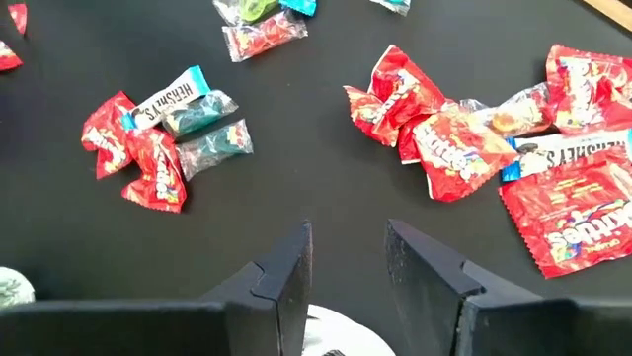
[request] If the red sweet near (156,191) were nudged away from the picture's centre line, which way would it travel, left or right?
A) left
B) right
[reply] A) left
[request] If the red candy packet near (569,206) should be pushed toward the red sweet, do the fingers go on its right or left side in the camera image?
A) left
B) right
[reply] B) right
